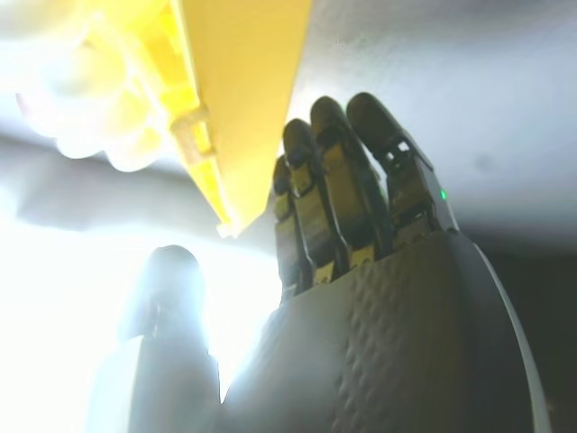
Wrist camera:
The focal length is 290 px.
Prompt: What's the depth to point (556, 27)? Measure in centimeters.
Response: Roughly 12.0 centimeters.

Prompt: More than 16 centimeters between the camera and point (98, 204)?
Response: Yes

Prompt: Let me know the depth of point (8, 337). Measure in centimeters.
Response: Maybe 35.9 centimeters.

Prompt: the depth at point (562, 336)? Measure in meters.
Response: The depth is 0.450 meters.

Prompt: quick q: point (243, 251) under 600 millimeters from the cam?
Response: Yes

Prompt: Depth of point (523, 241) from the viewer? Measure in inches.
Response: I'd say 15.7 inches.

